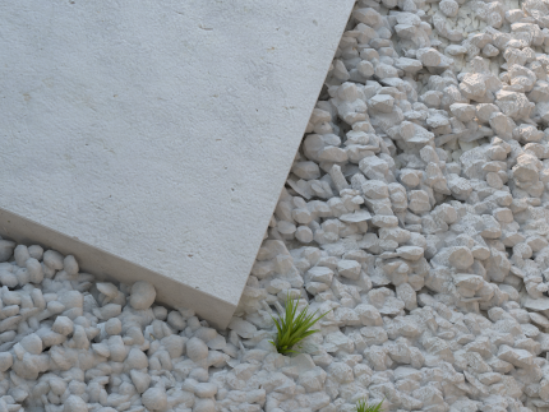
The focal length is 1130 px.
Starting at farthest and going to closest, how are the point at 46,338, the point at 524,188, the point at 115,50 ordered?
1. the point at 524,188
2. the point at 115,50
3. the point at 46,338

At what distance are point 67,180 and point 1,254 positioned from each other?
0.17 meters

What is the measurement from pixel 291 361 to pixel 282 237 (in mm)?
261

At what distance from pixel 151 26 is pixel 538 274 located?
2.97 ft

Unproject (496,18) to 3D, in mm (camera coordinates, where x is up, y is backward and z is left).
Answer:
(427, -2568, -504)

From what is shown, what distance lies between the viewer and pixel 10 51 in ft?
6.85

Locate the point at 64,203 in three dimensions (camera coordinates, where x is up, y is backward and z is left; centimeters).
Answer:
(0, -196, 37)

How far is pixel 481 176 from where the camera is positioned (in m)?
2.32

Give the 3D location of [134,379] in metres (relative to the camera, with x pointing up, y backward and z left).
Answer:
(-0.29, -1.90, 0.24)

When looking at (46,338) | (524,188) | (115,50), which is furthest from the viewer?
(524,188)

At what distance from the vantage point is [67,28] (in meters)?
2.15

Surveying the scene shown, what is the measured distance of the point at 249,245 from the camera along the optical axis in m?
2.01

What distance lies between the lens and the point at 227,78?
2.18 metres

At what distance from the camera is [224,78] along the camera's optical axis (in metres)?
2.18

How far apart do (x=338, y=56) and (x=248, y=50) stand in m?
0.27

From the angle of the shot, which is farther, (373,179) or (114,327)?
(373,179)

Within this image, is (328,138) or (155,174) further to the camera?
(328,138)

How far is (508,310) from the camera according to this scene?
2.18 metres

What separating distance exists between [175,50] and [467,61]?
0.70 m

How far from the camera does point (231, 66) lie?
86.5 inches

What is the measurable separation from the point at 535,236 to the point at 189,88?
76cm

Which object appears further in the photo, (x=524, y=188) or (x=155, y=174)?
(x=524, y=188)

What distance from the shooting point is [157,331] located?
1962 millimetres
